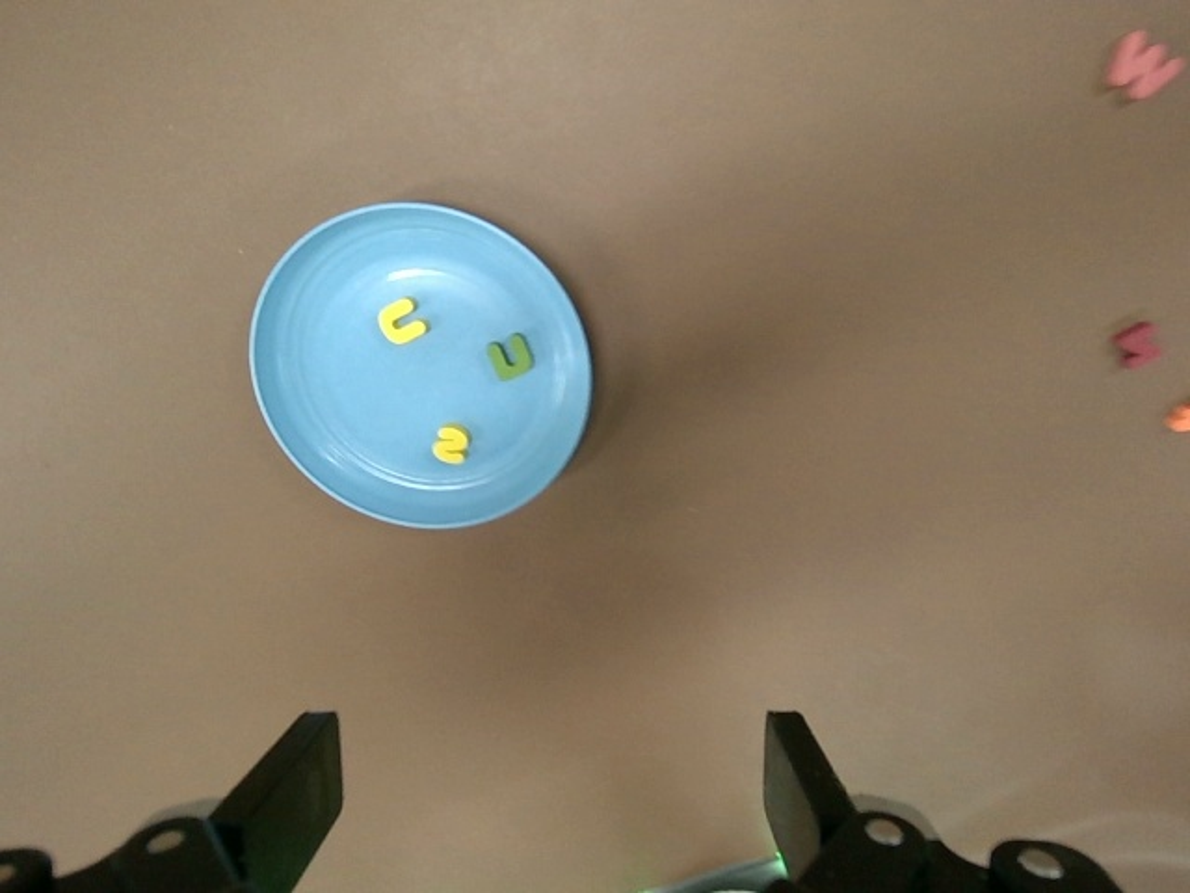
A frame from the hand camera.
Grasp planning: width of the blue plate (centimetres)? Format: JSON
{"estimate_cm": 19.7}
